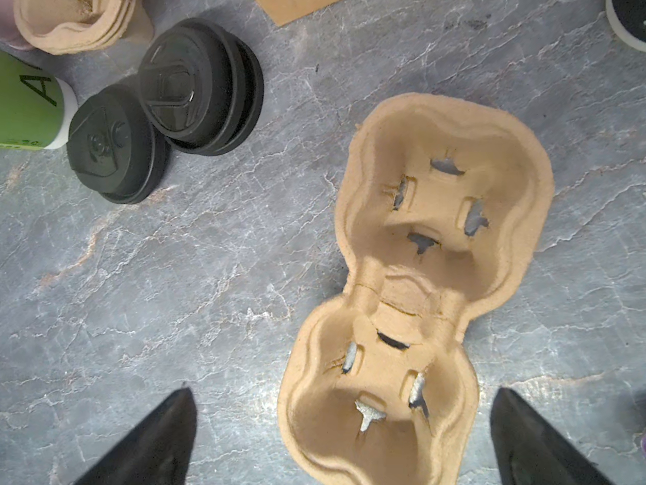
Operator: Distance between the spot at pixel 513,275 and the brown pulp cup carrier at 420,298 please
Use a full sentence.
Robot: Going straight from the spot at pixel 513,275 to the brown pulp cup carrier at 420,298 covers 0.048 m.
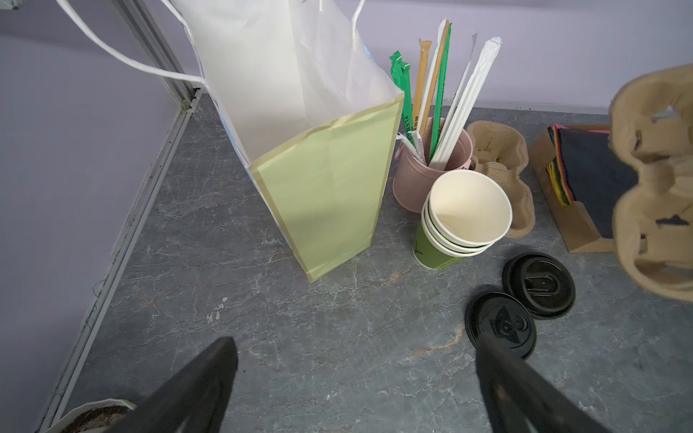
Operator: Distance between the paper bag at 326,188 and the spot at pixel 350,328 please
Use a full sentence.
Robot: Going straight from the paper bag at 326,188 to the spot at pixel 350,328 covers 0.229 m.
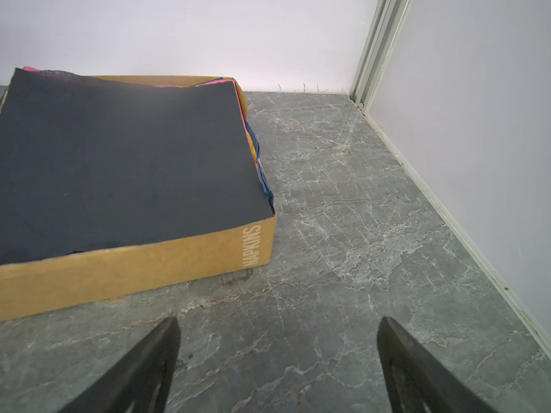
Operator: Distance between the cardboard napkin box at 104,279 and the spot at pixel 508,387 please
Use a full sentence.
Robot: Going straight from the cardboard napkin box at 104,279 to the spot at pixel 508,387 covers 0.272 m.
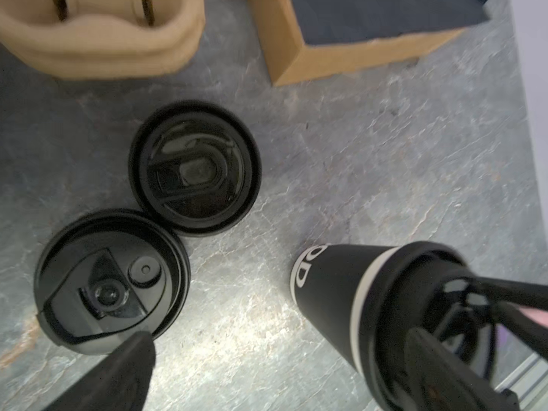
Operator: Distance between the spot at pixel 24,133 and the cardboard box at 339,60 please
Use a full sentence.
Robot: Going straight from the spot at pixel 24,133 to the cardboard box at 339,60 covers 0.228 m.
